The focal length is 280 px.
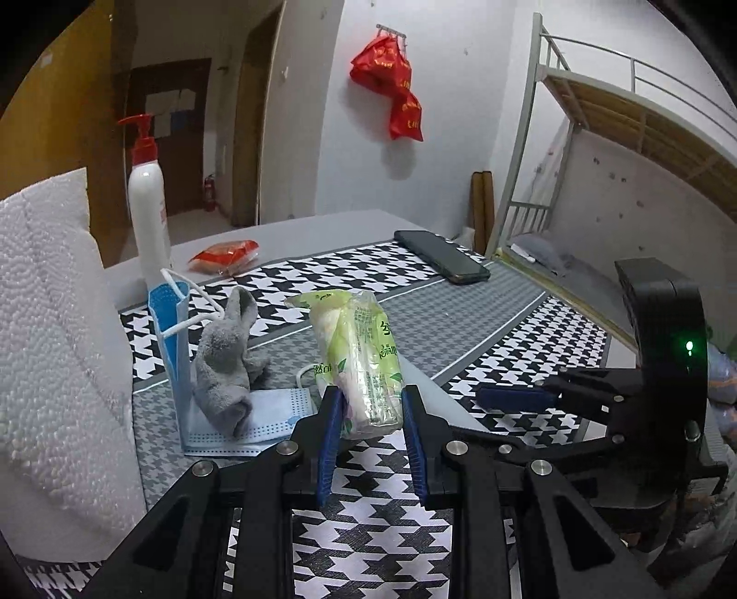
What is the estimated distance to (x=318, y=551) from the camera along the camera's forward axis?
107mm

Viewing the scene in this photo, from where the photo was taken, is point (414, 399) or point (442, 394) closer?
point (414, 399)

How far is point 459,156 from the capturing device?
5.661ft

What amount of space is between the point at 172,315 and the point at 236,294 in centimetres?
6.9

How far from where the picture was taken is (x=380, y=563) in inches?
4.12

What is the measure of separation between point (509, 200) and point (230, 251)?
1.327 metres

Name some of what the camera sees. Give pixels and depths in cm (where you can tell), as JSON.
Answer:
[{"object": "grey sock", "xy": [228, 364], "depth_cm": 13.1}, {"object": "green tissue pack", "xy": [359, 355], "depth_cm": 12.8}, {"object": "white foam block", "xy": [50, 350]}, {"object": "blue face mask", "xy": [278, 413], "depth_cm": 15.8}]

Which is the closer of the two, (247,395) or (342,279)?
(247,395)

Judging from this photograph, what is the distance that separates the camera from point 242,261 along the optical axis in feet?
1.005

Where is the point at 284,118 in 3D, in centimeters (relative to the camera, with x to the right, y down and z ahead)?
(-50.4, -118.3, 129.0)

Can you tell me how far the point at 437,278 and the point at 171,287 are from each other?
31.5 cm

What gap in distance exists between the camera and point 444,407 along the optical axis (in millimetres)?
184

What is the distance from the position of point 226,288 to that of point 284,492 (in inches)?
10.55

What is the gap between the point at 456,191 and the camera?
192.0cm

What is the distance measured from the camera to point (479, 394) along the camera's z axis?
0.196 m

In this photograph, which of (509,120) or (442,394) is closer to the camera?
(442,394)

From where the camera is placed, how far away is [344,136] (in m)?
1.159

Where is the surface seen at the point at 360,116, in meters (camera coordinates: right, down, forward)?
(-0.049, -1.004, 1.134)
